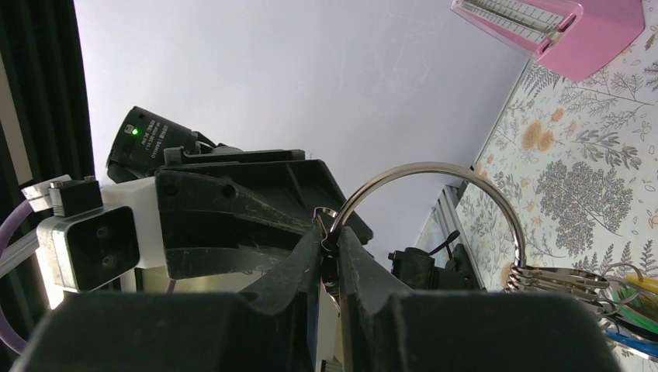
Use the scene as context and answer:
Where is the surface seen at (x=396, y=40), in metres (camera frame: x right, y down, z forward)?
(0.130, -0.304, 0.680)

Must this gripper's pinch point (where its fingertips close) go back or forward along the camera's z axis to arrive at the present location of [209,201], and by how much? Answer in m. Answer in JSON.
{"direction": "forward", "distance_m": 0.043}

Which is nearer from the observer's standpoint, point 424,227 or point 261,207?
point 261,207

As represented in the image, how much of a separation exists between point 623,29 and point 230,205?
18.11 inches

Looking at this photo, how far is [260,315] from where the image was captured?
43mm

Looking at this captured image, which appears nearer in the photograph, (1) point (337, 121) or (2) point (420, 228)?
(1) point (337, 121)

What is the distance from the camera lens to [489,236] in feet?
1.873

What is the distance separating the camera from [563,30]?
401 millimetres

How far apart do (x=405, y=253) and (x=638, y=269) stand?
0.304 m

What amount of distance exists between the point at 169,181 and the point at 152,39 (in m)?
0.687

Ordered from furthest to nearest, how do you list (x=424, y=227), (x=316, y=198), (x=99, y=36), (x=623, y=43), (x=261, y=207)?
(x=424, y=227) → (x=99, y=36) → (x=623, y=43) → (x=316, y=198) → (x=261, y=207)

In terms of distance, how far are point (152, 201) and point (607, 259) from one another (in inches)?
16.27

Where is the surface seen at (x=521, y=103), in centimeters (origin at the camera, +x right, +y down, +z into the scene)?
(32.9, -15.0, 57.7)

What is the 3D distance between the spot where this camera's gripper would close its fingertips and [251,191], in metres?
0.067

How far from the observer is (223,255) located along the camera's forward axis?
0.664 feet

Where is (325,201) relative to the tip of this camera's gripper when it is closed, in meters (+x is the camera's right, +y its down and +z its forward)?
(-0.003, -0.011, 0.055)

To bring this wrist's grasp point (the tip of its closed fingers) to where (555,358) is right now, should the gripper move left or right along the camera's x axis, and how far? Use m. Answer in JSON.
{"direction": "right", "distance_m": 0.021}

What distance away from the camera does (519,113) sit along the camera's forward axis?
577 mm

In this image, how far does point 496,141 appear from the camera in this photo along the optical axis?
63.0 centimetres

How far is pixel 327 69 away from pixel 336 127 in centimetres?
13.3

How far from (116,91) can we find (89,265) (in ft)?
2.507

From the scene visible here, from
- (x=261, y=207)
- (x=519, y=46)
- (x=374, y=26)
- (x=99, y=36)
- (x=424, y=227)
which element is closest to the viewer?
(x=261, y=207)

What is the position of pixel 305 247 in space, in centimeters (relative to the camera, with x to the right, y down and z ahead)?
(-0.9, 1.9, 11.1)

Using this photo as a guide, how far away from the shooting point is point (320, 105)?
2.509 feet

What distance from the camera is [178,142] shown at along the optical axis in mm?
267

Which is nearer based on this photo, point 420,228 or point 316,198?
point 316,198

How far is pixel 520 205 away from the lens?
1.652 ft
